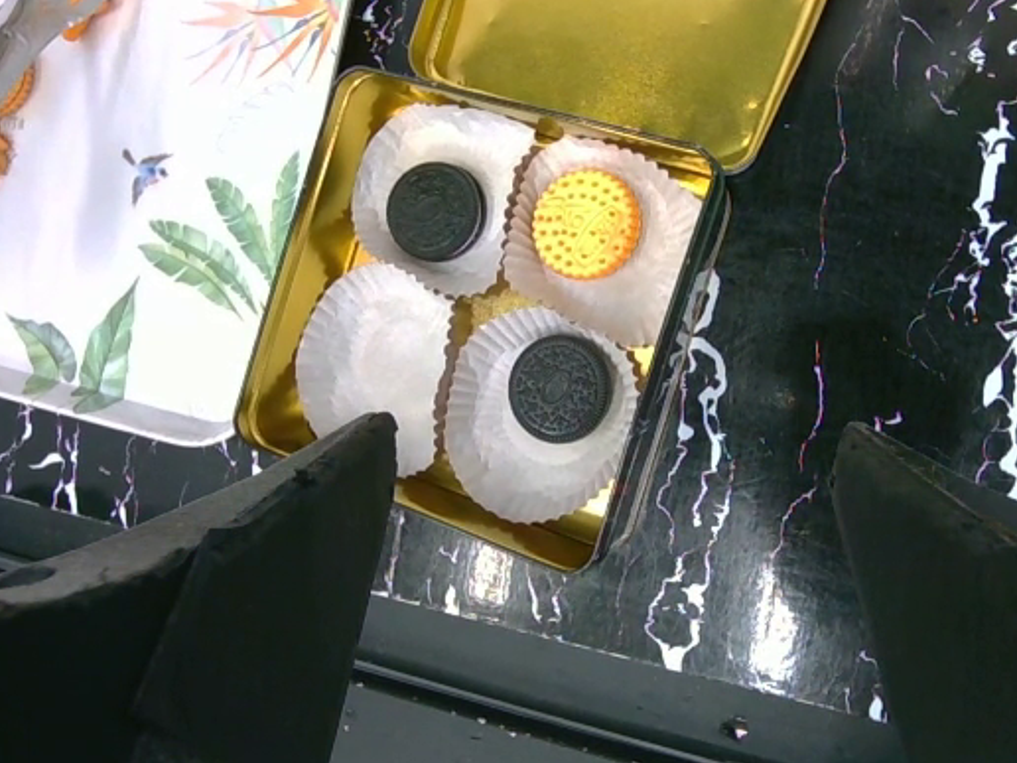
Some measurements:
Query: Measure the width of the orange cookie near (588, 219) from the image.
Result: Approximately 46 mm.
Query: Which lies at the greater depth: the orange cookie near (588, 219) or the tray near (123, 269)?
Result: The tray.
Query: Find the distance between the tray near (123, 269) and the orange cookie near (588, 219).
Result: Approximately 258 mm.
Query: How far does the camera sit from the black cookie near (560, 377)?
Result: Approximately 331 mm.
